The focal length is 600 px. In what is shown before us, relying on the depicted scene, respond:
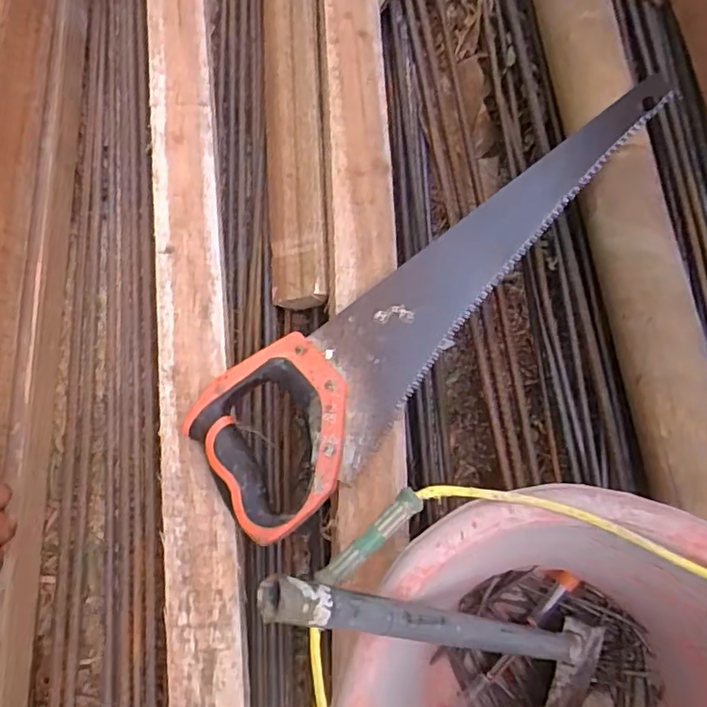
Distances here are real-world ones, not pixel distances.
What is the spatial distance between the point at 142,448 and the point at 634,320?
448mm

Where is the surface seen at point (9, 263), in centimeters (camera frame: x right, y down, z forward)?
(-27.9, -7.3, 48.4)

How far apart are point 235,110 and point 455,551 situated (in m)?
0.552

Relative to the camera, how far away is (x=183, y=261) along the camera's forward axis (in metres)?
0.539

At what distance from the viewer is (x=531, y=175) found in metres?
0.516

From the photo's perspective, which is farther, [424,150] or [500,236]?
[424,150]

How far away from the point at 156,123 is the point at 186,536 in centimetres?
38.3

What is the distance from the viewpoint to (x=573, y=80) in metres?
0.571

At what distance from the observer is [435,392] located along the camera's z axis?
57.2cm

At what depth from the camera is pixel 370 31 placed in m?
0.595

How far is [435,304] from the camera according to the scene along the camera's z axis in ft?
1.634

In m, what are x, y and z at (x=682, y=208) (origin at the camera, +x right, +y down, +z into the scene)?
(0.305, -0.135, 0.553)

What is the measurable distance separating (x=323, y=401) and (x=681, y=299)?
30.5 centimetres

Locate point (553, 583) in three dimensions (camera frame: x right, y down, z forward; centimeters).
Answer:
(16.8, 19.3, 50.0)

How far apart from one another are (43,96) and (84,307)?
19.5cm

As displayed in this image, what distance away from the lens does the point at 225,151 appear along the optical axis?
0.647m

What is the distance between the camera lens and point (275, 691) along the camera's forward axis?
0.509 metres

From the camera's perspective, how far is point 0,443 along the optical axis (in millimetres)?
460

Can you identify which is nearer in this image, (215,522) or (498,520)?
(498,520)

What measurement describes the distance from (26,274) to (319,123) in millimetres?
296

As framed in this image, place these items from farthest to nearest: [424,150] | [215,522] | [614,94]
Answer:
[424,150]
[614,94]
[215,522]

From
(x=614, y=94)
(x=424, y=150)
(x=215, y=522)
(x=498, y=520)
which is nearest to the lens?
(x=498, y=520)
